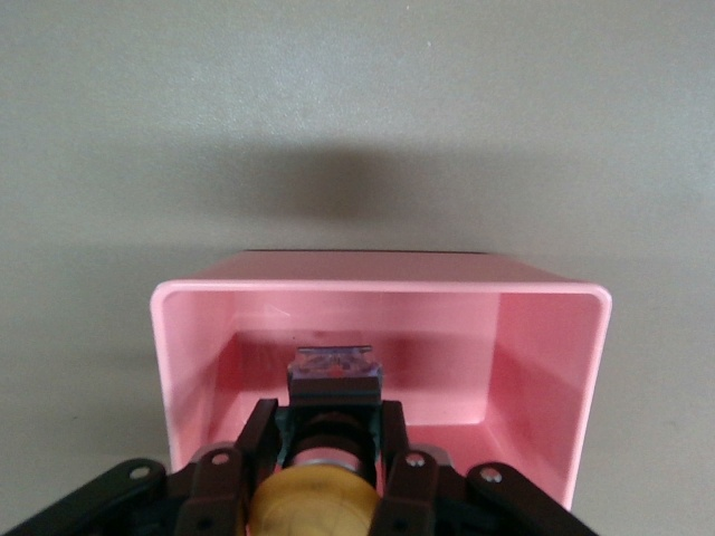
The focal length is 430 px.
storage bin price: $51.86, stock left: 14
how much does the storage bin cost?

the storage bin costs $51.86.

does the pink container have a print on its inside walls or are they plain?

the inside walls are plain pink with no print on them.

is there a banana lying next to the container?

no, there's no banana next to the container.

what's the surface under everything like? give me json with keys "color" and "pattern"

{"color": "grey", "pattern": "plain"}

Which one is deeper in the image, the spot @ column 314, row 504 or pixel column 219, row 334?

pixel column 219, row 334

